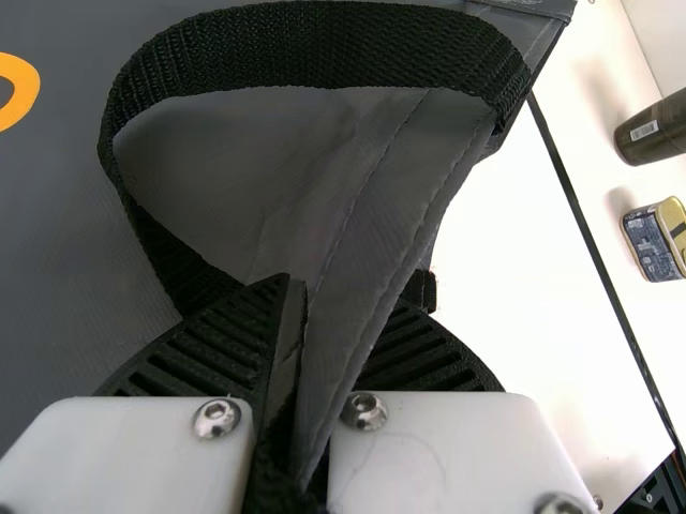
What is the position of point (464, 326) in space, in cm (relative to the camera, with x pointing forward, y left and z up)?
(38.1, -11.1, -6.9)

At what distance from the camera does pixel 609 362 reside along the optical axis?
0.440 meters

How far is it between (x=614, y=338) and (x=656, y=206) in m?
0.164

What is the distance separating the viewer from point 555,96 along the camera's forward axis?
20.19 inches

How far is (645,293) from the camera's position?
49.3 cm

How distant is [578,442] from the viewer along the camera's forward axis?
39.8cm

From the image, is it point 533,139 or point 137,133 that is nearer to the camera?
point 137,133

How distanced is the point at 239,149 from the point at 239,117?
0.061 feet

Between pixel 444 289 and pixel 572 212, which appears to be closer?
pixel 444 289

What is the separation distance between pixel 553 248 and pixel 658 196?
0.758ft

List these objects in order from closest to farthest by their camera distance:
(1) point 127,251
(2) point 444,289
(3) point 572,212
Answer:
(1) point 127,251 → (2) point 444,289 → (3) point 572,212

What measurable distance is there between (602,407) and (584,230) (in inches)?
7.53

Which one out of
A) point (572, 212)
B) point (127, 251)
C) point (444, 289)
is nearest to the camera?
point (127, 251)

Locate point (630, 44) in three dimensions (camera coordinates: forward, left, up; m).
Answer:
(0.616, -0.428, 0.307)

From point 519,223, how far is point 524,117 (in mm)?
134

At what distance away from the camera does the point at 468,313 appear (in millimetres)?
385

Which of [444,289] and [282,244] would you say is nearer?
[282,244]

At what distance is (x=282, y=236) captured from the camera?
21.2 centimetres

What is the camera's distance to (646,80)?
0.610 meters

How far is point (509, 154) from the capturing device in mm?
455

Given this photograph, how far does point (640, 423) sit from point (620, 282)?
152mm

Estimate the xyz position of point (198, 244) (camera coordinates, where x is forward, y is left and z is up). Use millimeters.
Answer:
(211, 73, 3)

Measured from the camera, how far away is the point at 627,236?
1.645 feet
